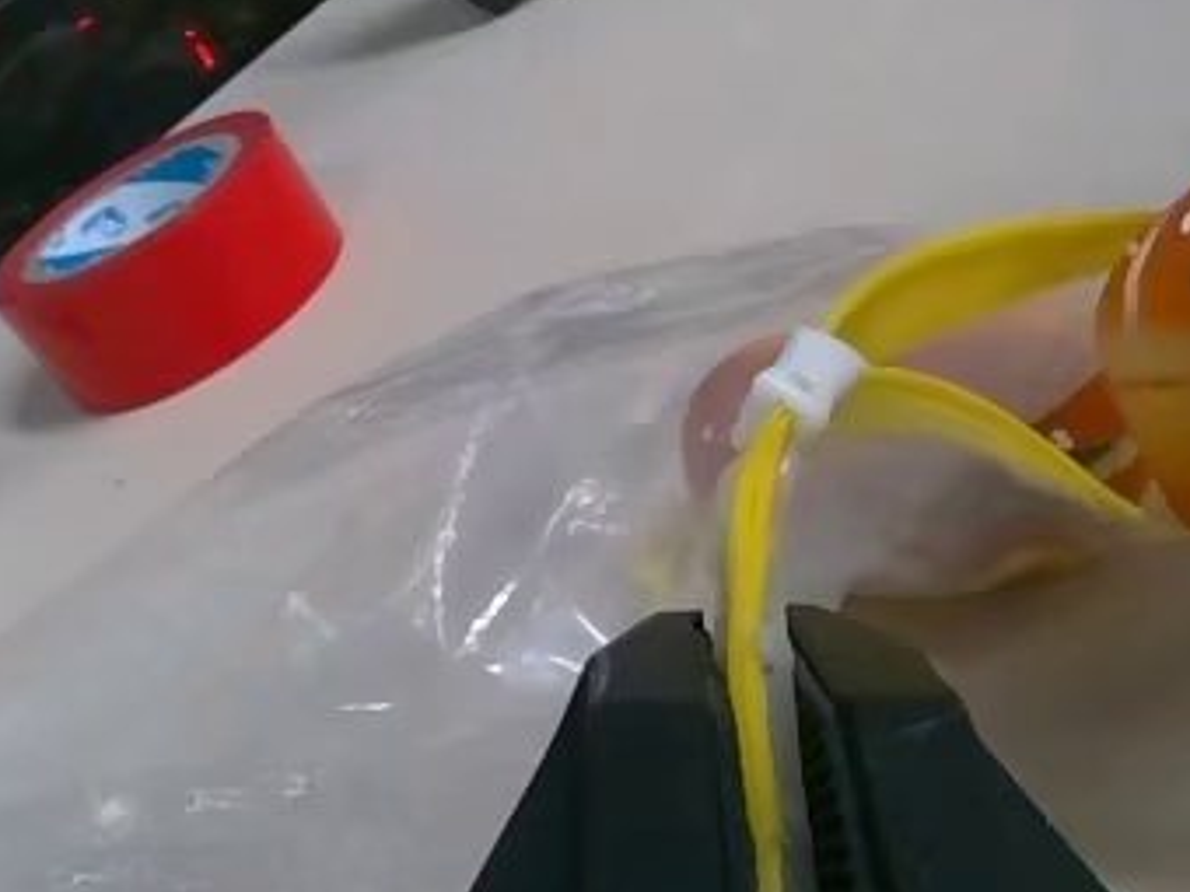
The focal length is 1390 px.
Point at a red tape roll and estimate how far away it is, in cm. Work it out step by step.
Location: (190, 253)
Endpoints: (36, 355), (306, 175)
Apparent span = √((306 − 36)² + (355 − 175)²) = 324 px
Physical span ≈ 10.1 cm
Depth = focal length × physical span / apparent span = 1390 × 10.1 / 324 = 43.3 cm
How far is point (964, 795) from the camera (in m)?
0.07
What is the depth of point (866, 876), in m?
0.07
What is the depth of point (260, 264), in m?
0.42
